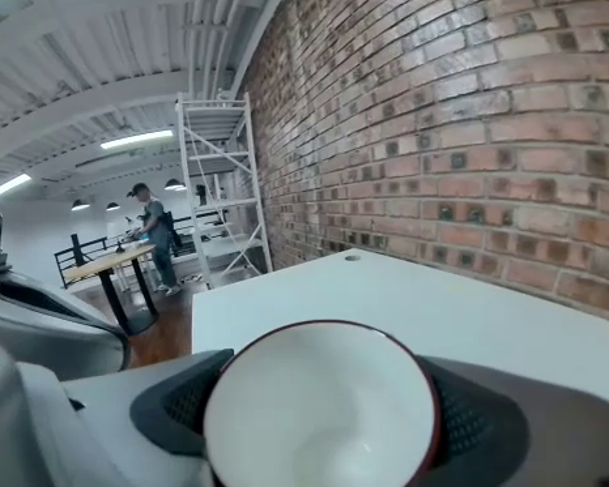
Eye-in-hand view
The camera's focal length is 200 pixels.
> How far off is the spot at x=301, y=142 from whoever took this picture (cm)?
99.9
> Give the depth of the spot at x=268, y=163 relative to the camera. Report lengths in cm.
149.6
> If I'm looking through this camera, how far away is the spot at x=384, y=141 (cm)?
55.5
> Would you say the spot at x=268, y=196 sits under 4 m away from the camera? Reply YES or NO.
YES.
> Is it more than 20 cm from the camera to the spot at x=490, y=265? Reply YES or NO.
YES.
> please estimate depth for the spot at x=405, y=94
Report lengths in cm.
44.5
